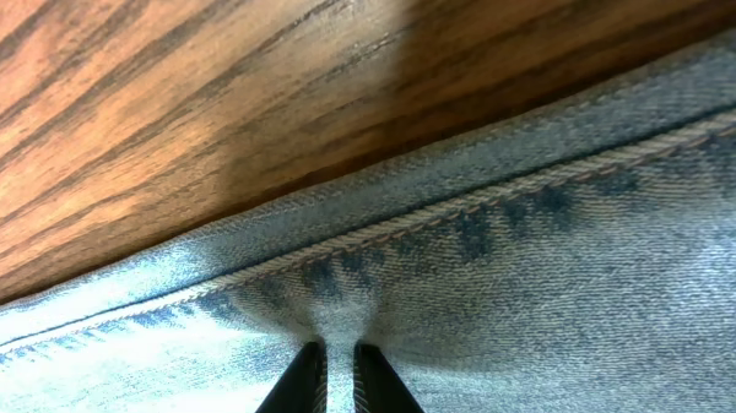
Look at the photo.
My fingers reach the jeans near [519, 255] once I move 31 mm right, 38 mm up and 13 mm back.
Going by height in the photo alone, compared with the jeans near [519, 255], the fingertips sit lower.
